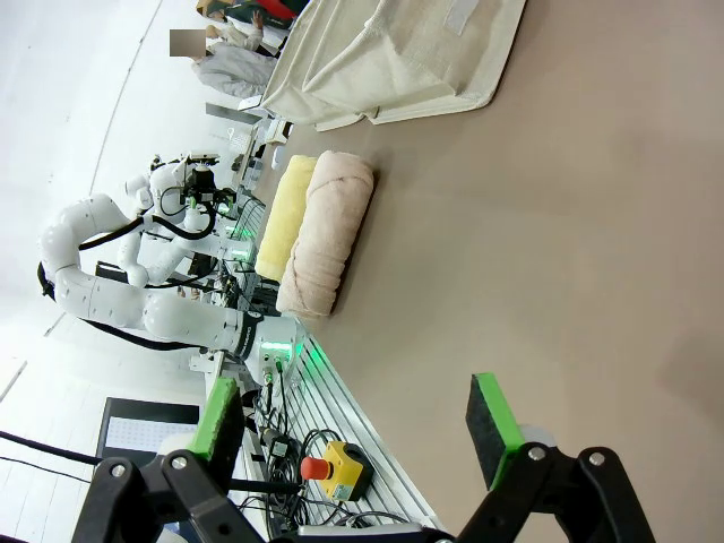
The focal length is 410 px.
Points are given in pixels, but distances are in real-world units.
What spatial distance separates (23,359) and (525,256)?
5051mm

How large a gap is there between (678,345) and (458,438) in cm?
17.0

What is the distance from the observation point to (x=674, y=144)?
0.17 meters

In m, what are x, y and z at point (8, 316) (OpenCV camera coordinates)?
(-4.529, 0.465, 3.806)

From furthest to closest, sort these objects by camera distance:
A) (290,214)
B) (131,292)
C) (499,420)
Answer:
1. (131,292)
2. (290,214)
3. (499,420)

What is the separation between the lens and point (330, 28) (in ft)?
1.67

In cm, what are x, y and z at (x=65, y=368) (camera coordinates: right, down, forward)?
(-330.6, 98.2, 362.8)

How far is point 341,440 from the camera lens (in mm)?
728

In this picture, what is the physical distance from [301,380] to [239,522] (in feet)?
2.98

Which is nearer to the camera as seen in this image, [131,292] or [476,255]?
[476,255]

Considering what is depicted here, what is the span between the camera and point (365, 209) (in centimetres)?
51.5

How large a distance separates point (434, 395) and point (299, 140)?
2.777ft

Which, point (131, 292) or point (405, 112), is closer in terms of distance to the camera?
point (405, 112)

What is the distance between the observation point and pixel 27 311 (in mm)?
4085

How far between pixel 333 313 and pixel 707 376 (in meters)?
0.44

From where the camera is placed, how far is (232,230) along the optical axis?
2737mm

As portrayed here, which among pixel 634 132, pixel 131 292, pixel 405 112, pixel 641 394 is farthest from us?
pixel 131 292

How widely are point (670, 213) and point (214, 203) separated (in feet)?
3.39

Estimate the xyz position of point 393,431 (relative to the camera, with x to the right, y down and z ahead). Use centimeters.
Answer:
(2.7, 13.6, 34.9)

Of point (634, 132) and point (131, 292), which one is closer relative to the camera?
point (634, 132)

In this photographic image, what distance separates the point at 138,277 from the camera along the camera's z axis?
1.79m

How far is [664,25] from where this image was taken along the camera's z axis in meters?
0.18

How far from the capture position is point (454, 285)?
0.33 meters
